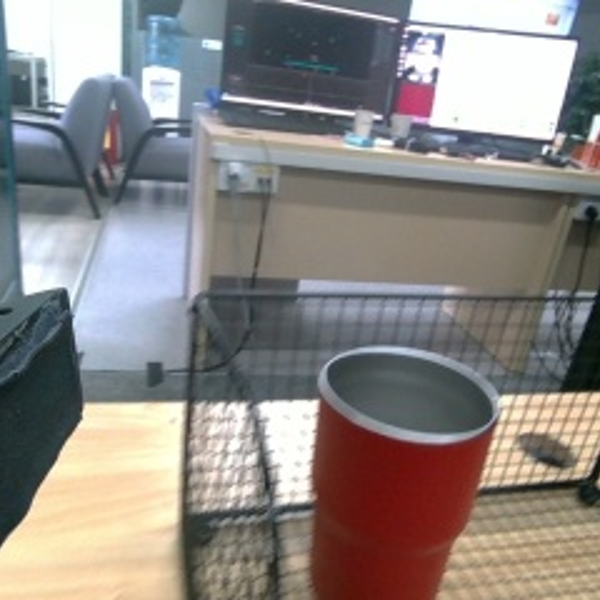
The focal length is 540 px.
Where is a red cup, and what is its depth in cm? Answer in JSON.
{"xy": [408, 406], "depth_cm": 27.6}
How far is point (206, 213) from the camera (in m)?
1.593
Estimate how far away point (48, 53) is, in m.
4.239
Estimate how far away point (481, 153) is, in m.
1.885
